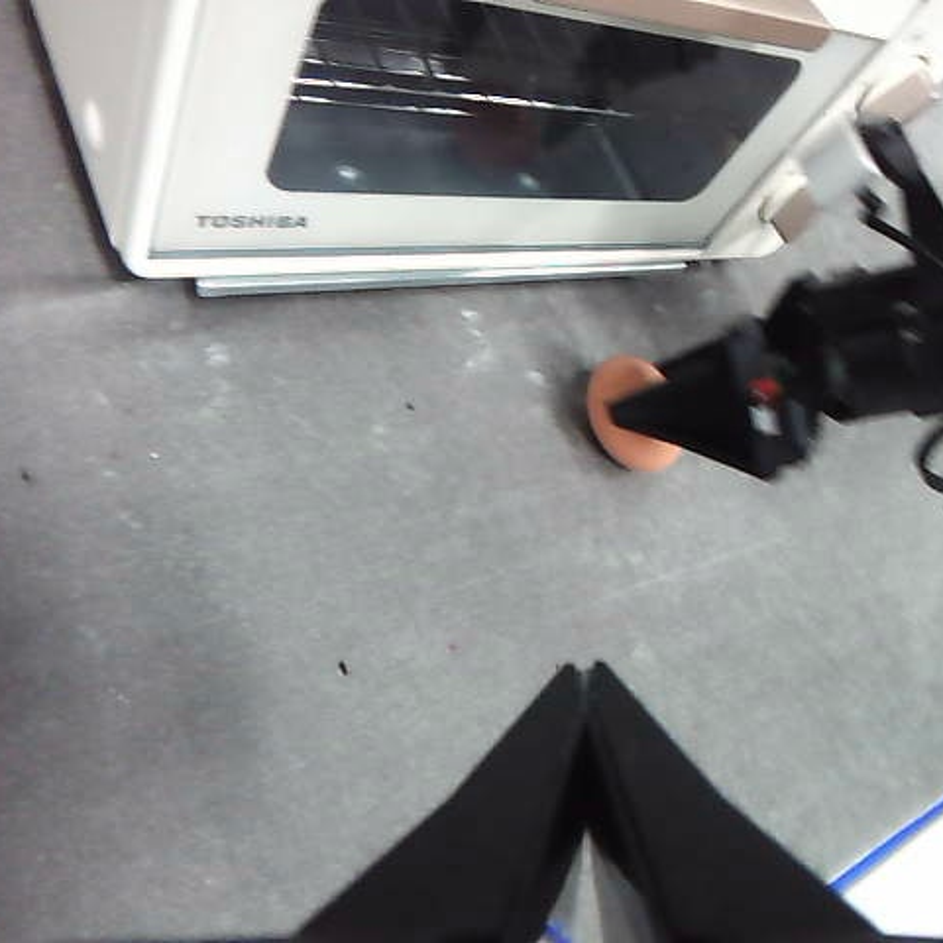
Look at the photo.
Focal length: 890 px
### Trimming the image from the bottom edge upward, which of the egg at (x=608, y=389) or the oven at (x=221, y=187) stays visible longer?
the oven

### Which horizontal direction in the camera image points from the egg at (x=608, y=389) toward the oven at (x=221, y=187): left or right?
left

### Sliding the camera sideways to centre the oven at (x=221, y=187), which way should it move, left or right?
left

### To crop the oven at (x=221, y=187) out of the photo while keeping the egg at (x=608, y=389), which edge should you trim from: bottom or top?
top

